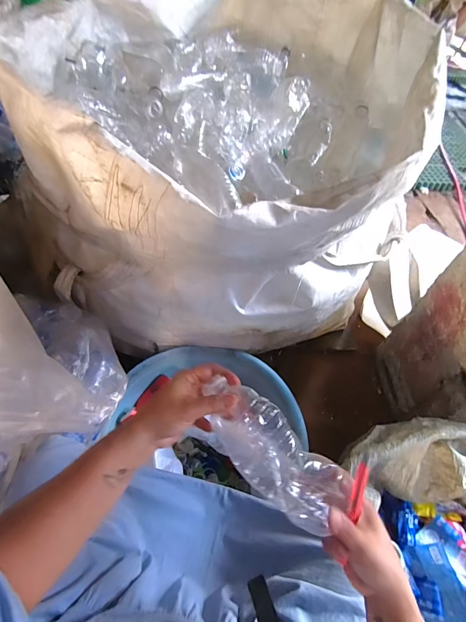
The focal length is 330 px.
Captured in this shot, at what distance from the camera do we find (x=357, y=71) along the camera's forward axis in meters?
1.16

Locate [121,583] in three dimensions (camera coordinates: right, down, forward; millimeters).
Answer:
(-144, 351, 429)

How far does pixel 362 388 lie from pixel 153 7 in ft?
4.71

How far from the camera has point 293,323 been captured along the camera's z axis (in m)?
0.91

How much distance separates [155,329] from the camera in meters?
0.90

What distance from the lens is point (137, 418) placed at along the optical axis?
13.76 inches

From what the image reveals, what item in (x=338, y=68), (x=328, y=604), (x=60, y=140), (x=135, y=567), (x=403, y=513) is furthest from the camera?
(x=338, y=68)

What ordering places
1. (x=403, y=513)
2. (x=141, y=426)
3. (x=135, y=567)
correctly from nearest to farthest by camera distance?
(x=141, y=426) < (x=135, y=567) < (x=403, y=513)

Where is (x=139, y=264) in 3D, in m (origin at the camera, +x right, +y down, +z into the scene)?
(-0.213, -0.105, 0.754)

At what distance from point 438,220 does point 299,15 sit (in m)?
1.20

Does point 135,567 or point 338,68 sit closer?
point 135,567

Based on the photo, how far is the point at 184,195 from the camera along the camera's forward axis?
49.2cm

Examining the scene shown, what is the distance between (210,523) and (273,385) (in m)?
0.46

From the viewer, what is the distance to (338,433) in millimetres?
1009

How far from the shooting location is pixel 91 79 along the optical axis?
1009 millimetres

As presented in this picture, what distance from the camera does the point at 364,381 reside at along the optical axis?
1.18 metres

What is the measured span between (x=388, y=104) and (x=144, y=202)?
2.736ft

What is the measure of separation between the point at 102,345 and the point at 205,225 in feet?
1.37

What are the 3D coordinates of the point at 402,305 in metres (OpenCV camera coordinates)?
(0.552, -0.017, 1.086)

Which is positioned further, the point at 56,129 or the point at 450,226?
the point at 450,226

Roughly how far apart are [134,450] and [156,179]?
0.38m

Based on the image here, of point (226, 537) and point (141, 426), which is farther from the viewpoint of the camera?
point (226, 537)

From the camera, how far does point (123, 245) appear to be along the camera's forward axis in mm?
719
